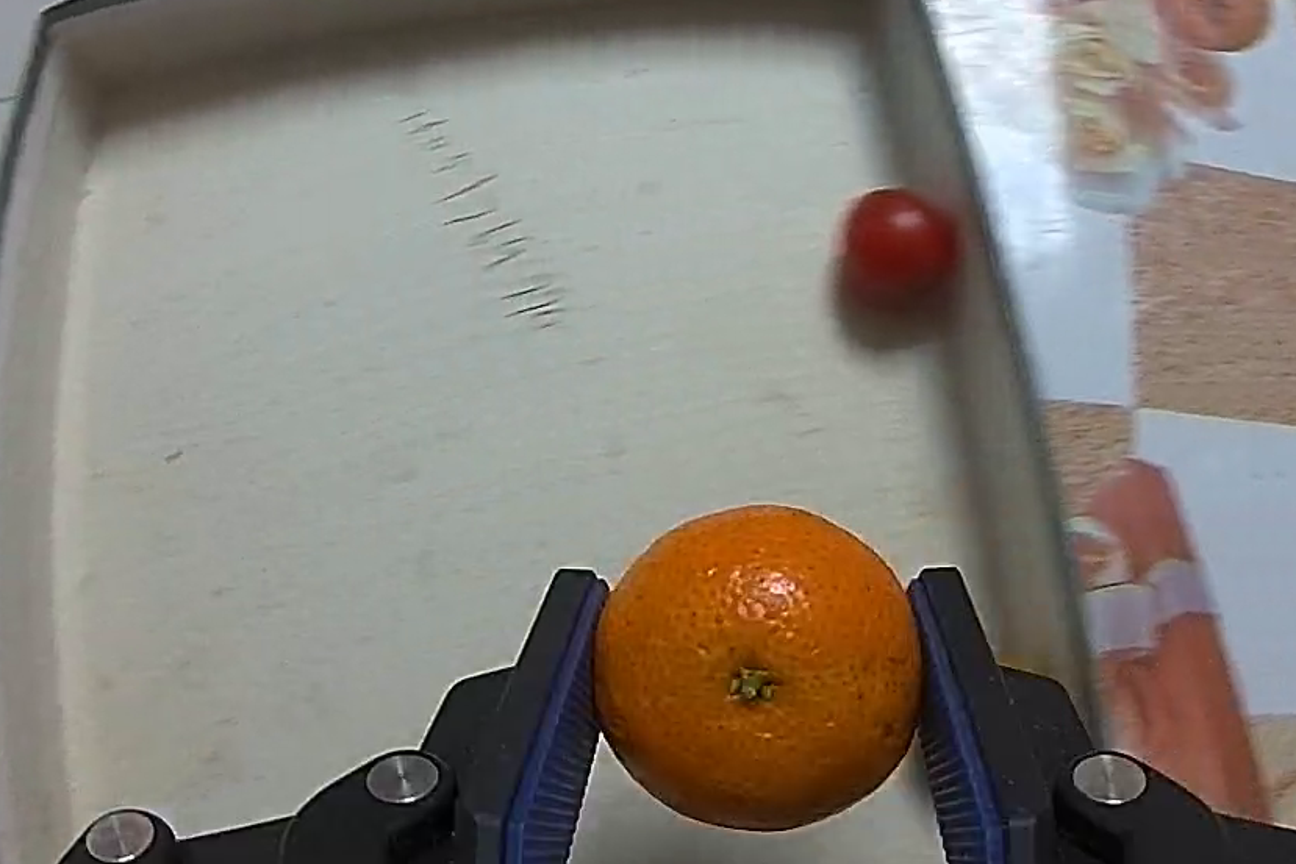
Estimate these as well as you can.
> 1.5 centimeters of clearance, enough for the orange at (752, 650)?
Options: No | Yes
No
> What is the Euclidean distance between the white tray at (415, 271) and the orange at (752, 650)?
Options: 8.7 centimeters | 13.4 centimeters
13.4 centimeters
